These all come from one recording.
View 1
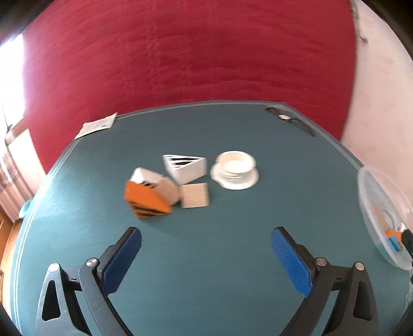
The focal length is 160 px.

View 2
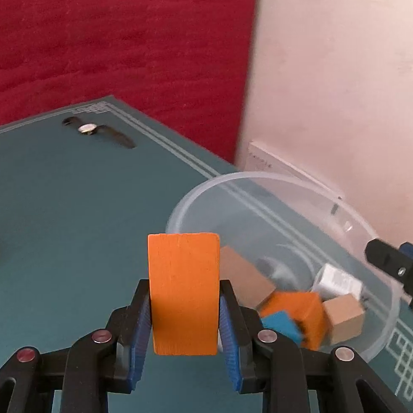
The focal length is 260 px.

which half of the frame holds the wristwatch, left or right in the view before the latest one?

right

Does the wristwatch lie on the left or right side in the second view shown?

left

